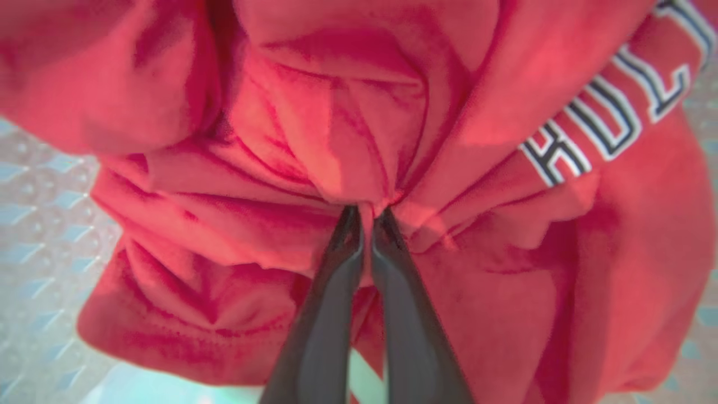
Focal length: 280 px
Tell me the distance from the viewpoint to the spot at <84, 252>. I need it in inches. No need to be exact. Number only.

7

